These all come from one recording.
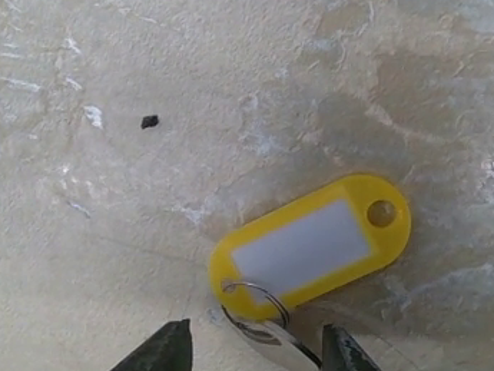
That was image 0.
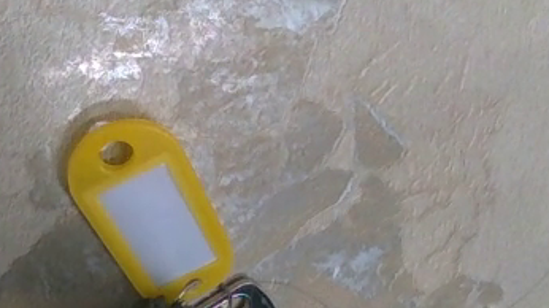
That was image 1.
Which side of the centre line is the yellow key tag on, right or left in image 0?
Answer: right
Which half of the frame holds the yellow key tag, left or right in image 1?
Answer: left
